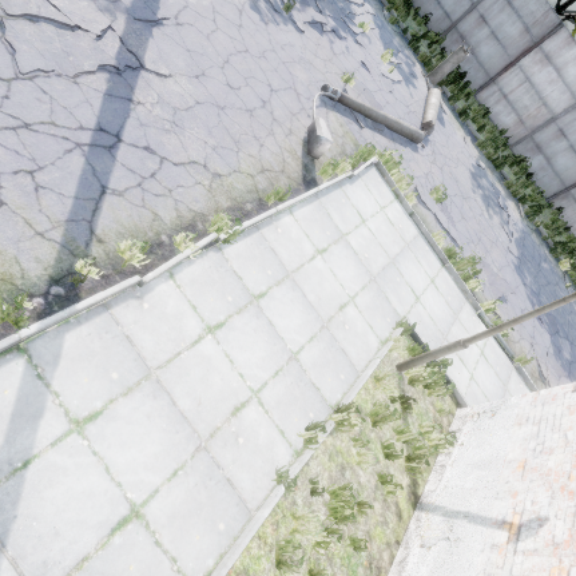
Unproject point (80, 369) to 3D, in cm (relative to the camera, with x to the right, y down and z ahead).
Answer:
(-215, 85, 423)

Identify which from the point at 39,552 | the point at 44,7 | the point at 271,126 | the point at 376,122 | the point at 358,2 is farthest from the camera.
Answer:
the point at 358,2

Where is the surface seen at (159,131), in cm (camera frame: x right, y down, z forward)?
(-198, -237, 646)

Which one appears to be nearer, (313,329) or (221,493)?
(221,493)

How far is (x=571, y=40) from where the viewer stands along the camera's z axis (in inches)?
711

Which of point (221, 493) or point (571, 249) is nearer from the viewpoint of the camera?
point (221, 493)

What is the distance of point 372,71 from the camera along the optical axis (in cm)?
1335

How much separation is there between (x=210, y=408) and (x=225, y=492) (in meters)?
0.95

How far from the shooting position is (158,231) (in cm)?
563

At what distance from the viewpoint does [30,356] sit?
3969 millimetres

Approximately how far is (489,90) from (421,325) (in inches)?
621

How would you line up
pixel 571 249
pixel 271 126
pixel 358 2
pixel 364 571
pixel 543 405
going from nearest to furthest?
pixel 364 571 → pixel 543 405 → pixel 271 126 → pixel 358 2 → pixel 571 249

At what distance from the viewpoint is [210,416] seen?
16.3 feet

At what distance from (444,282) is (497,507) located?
5696mm

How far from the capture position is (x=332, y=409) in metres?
6.33

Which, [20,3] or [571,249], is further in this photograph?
[571,249]

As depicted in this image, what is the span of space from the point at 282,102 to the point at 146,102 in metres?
3.53

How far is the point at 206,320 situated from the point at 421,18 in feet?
66.2

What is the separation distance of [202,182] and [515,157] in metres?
16.6

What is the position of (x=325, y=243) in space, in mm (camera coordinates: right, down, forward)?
(653, -799, 8018)

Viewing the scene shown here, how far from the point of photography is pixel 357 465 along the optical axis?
6179 mm

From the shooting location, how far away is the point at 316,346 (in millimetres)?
6677

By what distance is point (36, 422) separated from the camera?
12.4 feet
